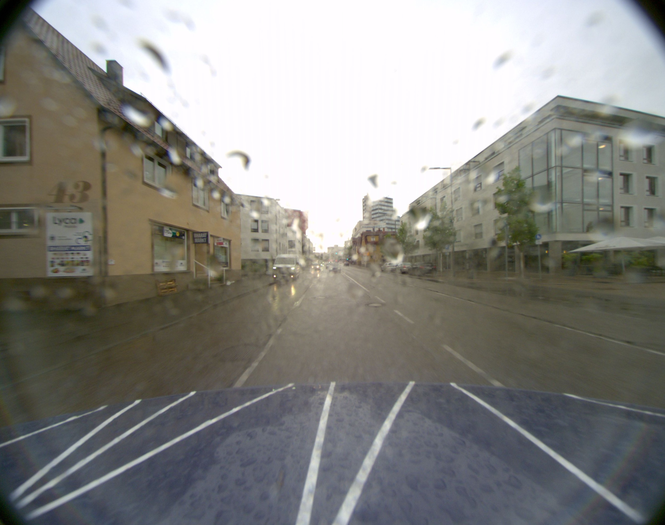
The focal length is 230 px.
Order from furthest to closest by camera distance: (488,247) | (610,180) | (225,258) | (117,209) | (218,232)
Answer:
(488,247), (610,180), (225,258), (218,232), (117,209)

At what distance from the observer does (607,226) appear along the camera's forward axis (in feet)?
69.5

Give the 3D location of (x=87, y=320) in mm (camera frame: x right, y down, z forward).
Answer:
(-7585, 1709, 7193)

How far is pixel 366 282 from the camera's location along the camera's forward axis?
18464 millimetres

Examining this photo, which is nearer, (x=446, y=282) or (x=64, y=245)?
(x=64, y=245)

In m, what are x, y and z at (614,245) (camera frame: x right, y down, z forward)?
(19.85, -1.35, 16.49)

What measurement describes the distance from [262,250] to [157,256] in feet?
75.4

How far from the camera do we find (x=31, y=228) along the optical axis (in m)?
8.11

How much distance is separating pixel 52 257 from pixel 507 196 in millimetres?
24760

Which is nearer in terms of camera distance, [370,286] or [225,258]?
[370,286]

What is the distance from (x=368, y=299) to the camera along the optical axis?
33.8ft

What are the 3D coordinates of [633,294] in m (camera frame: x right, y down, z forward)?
(13.73, 1.36, 10.69)

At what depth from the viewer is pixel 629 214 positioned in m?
21.7

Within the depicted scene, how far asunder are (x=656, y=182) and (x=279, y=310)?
36993 millimetres

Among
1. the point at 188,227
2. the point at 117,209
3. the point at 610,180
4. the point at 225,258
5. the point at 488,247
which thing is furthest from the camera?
the point at 488,247

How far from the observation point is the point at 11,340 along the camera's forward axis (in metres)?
5.47

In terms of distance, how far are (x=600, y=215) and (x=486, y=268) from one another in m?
11.2

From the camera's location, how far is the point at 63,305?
7939mm

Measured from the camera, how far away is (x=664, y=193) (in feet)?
74.1

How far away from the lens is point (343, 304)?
9.20 meters

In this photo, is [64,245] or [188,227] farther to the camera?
[188,227]

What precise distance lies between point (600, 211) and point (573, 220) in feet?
8.86

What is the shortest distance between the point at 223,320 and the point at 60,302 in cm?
583
